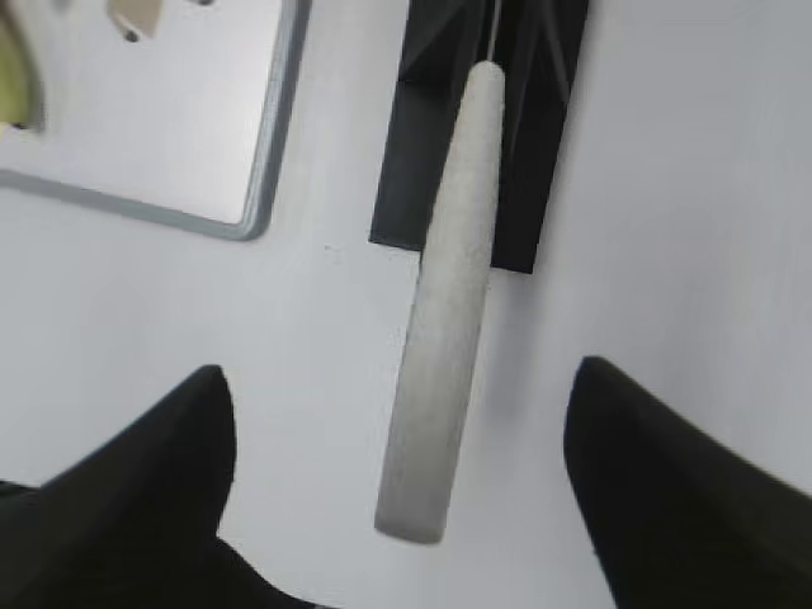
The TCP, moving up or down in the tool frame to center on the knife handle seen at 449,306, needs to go two millimetres up.
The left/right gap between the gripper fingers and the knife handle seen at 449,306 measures thirteen millimetres to the right.
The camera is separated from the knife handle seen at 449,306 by one hundred fifty-eight millimetres.
